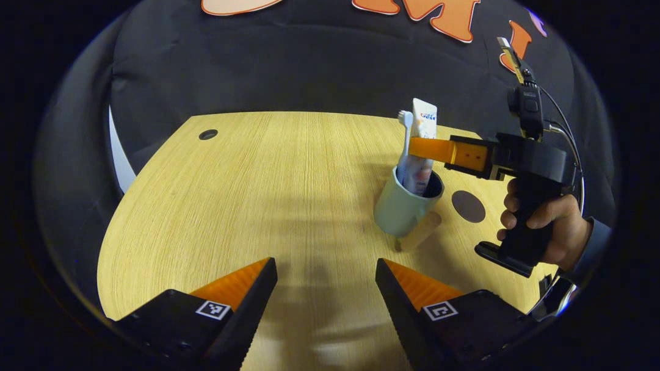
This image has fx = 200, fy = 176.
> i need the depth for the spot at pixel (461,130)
About 25.0 inches.
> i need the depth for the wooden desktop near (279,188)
About 14.2 inches.
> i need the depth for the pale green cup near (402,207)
About 10.3 inches.
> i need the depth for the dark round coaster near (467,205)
About 14.9 inches.
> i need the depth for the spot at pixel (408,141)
About 9.4 inches.
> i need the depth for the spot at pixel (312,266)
About 10.3 inches.
